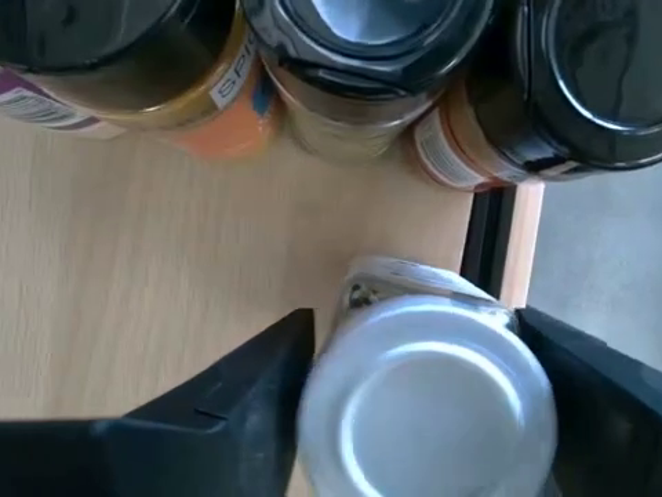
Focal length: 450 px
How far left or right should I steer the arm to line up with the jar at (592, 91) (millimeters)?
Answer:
right by 29 mm
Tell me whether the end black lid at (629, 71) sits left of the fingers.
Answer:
nope
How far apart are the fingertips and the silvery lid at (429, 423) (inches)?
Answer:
1.3 in
